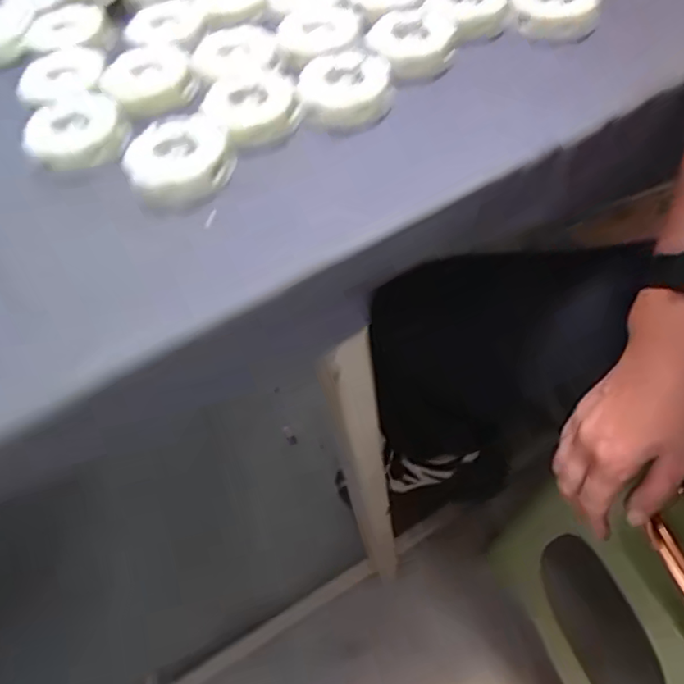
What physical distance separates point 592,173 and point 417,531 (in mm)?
626

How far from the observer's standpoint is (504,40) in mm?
436

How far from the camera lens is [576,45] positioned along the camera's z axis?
425mm

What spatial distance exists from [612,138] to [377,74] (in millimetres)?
159

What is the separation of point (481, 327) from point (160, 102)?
37.4 cm

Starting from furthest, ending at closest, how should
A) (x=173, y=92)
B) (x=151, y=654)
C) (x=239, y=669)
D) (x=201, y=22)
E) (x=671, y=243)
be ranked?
1. (x=151, y=654)
2. (x=239, y=669)
3. (x=201, y=22)
4. (x=173, y=92)
5. (x=671, y=243)

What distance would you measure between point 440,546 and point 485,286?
0.46 metres

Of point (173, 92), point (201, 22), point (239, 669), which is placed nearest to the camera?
point (173, 92)

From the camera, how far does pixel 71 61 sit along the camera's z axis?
432 millimetres

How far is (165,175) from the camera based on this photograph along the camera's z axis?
0.34 metres

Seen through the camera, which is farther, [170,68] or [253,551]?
[253,551]

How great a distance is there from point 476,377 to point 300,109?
36.3 centimetres

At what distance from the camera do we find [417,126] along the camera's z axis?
1.327ft

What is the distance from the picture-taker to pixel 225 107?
0.38 metres

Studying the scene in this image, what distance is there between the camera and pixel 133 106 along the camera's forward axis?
400 millimetres

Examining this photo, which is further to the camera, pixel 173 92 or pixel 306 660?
pixel 306 660

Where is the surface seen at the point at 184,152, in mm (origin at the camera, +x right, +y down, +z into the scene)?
(-95, -114, 351)

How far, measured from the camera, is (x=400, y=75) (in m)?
0.41

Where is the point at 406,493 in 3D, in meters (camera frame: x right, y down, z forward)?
(0.098, 0.230, 0.888)

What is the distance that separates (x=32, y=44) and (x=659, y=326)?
511mm

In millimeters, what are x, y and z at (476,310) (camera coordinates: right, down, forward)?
(138, -33, 602)

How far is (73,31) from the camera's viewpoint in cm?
47.4

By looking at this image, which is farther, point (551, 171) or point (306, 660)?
point (306, 660)
